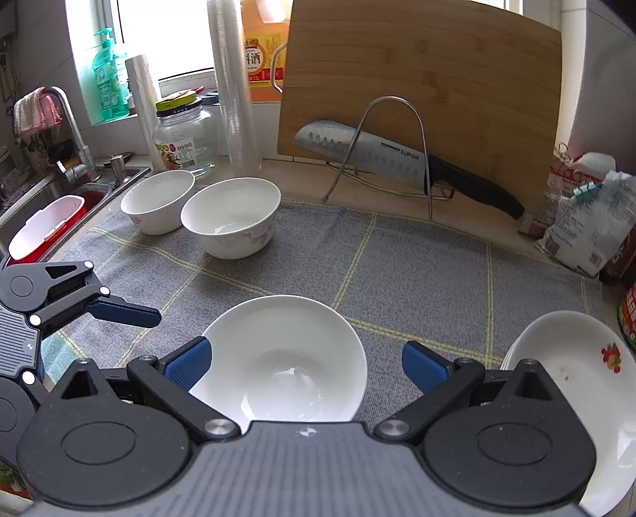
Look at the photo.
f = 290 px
[request] distance from camera to pixel 413,111, in inches?
[reply] 11.3 inches
[request] For this image, determine the depth of pixel 289,197. Use inches.
[reply] 15.8 inches
[request] Pixel 374,172 and pixel 271,101: which one is nearer to the camera?
[reply] pixel 374,172
[request] Is pixel 386,37 or pixel 454,467 the nearer one?
[reply] pixel 454,467
[request] Give the depth of pixel 251,82 relative to the camera. Use inches.
[reply] 16.4 inches
[request] what's the real distance pixel 386,37 to pixel 454,467
Use inches.
[reply] 15.4 inches
[request] Estimate, in the real 3D scene, the distance from pixel 374,172 to pixel 251,82. Use inches.
[reply] 10.7 inches
